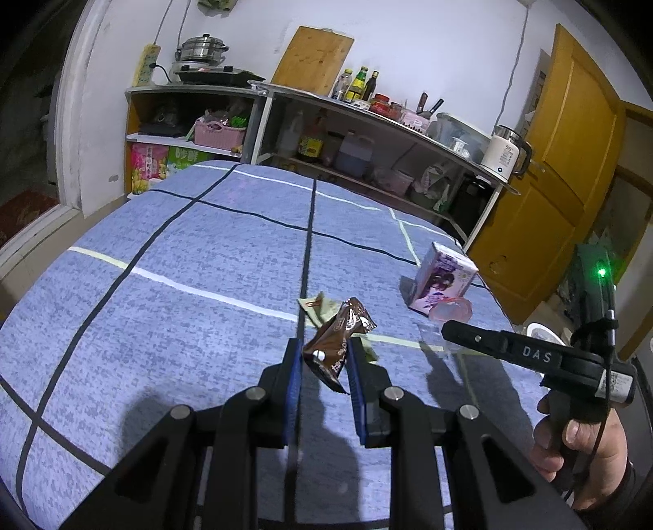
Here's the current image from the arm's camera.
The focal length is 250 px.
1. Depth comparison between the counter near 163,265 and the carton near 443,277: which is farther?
The carton.
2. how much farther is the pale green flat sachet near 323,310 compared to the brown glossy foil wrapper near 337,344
Roughly 7.7 cm.
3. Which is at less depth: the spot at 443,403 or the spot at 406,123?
The spot at 443,403.
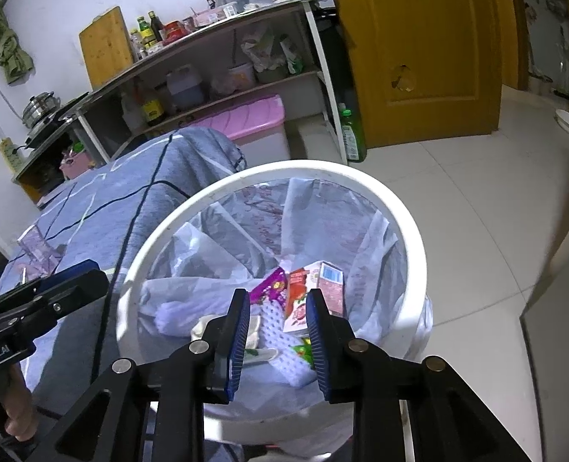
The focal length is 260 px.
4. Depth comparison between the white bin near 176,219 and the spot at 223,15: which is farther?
The spot at 223,15.
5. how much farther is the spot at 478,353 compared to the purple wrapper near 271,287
Roughly 15.0 cm.
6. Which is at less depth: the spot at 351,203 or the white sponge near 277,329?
The spot at 351,203.
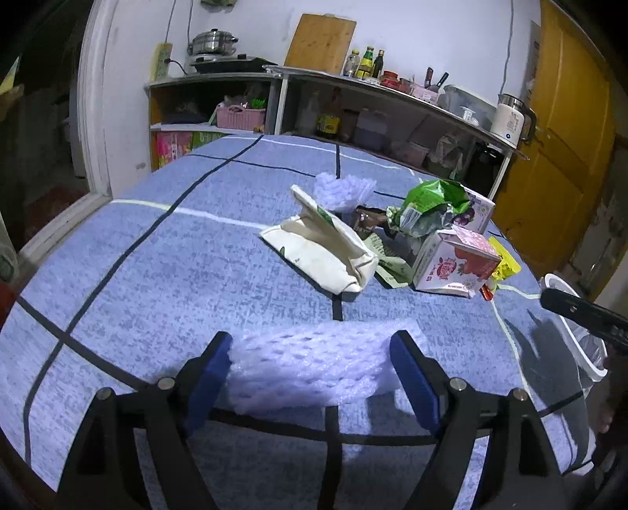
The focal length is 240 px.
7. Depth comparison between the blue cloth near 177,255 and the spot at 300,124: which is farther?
The spot at 300,124.
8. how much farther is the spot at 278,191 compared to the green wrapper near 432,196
Roughly 9.5 cm.
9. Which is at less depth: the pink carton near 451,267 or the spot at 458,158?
The pink carton near 451,267.
